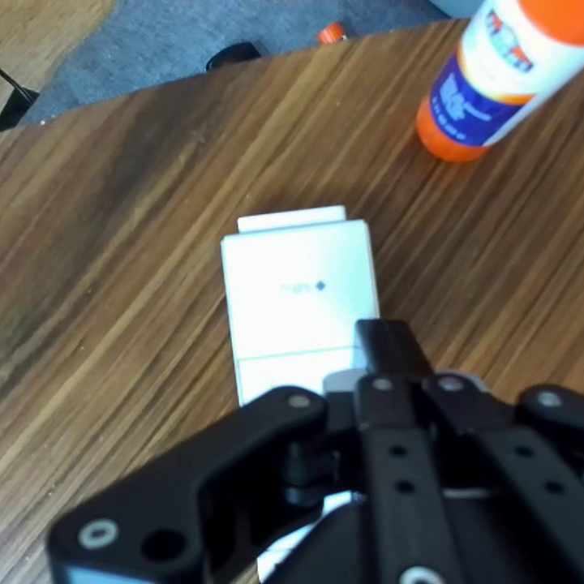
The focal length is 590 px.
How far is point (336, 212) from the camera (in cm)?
19.0
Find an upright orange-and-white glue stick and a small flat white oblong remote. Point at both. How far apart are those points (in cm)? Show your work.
Upright orange-and-white glue stick: pixel (511, 77), depth ≈ 13.3 cm
Small flat white oblong remote: pixel (300, 293), depth ≈ 18.1 cm
Gap in the image plane ≈ 6.6 cm
Depth gap = 18.1 - 13.3 = 4.8 cm
Distance = sqrt(gap in the image plane^2 + depth gap^2) = sqrt(6.6^2 + 4.8^2) = 8.2 cm
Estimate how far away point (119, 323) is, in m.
0.191
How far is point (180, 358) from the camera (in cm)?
19.0
